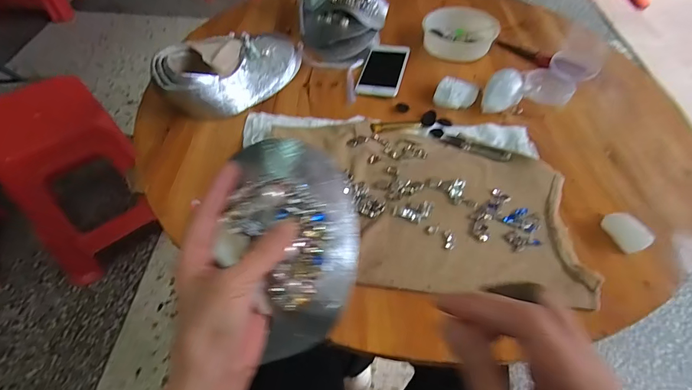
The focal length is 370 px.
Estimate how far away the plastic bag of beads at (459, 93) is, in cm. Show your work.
Edges: (434, 93), (478, 92)
Physical span across the view ≈ 7.7 cm
Span in the image = sqrt((478 - 434)^2 + (93 - 92)^2) = 44 px
Depth = focal length * physical span / span in the image = 370 * 7.7 / 44 = 64.8 cm
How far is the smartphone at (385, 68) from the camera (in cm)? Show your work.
Edges: (389, 45), (374, 96)
Physical span across the view ≈ 10.1 cm
Span in the image = sqrt((389 - 374)^2 + (96 - 45)^2) = 53 px
Depth = focal length * physical span / span in the image = 370 * 10.1 / 53 = 70.5 cm
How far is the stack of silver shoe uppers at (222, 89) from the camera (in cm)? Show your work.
Edges: (151, 80), (301, 53)
Physical span across the view ≈ 25.9 cm
Span in the image = sqrt((301 - 151)^2 + (80 - 53)^2) = 152 px
Depth = focal length * physical span / span in the image = 370 * 25.9 / 152 = 63.0 cm
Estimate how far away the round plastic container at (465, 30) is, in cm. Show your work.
Edges: (422, 29), (500, 29)
Physical span across the view ≈ 16.0 cm
Span in the image = 500 - 422 = 78 px
Depth = focal length * physical span / span in the image = 370 * 16.0 / 78 = 75.9 cm
